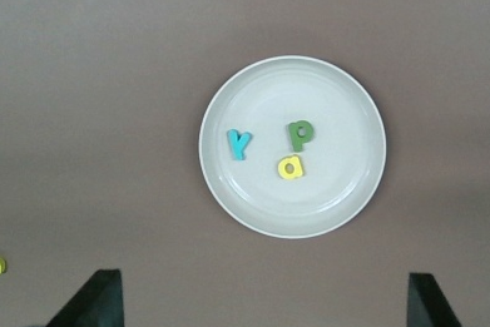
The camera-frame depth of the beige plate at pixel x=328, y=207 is 535mm.
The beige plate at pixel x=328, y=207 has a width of 199mm.
